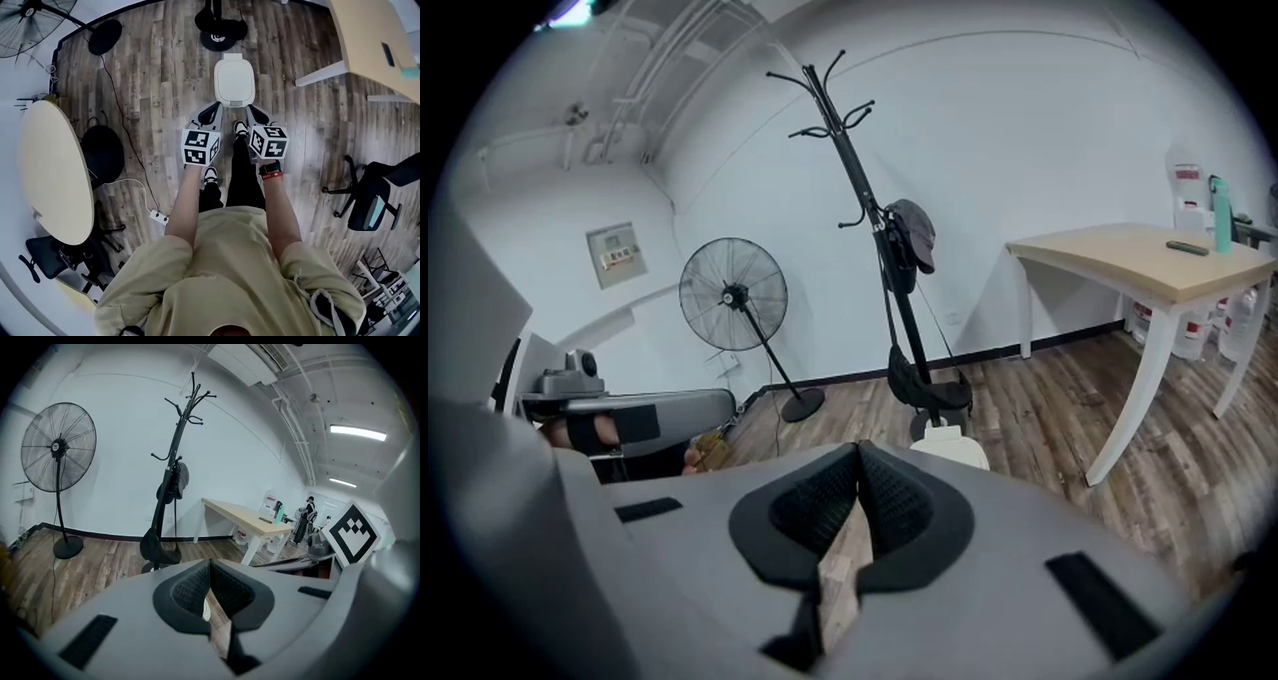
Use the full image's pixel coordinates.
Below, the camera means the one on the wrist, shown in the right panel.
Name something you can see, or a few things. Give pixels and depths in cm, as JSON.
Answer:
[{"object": "bin", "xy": [949, 452], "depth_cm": 47.1}]

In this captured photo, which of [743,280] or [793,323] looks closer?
[743,280]

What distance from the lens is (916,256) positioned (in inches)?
25.67

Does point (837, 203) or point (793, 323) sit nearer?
point (837, 203)

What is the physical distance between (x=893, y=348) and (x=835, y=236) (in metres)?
0.939

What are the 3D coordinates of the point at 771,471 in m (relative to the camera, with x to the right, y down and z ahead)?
(-0.033, 0.050, 0.067)

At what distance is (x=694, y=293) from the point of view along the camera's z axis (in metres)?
1.143

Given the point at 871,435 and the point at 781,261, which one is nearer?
the point at 871,435

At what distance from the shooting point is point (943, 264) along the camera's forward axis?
1135 mm

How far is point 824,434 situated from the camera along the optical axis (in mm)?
1321

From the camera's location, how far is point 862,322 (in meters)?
1.495

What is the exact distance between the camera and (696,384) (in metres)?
1.616

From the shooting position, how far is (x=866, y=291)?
1376mm

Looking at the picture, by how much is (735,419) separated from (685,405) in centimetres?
222.2

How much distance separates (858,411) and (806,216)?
142.3cm

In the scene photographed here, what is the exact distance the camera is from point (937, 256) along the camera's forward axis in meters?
1.126

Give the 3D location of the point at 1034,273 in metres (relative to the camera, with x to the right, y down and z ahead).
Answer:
(1.097, -0.424, 0.967)

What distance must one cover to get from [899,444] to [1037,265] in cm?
135.4
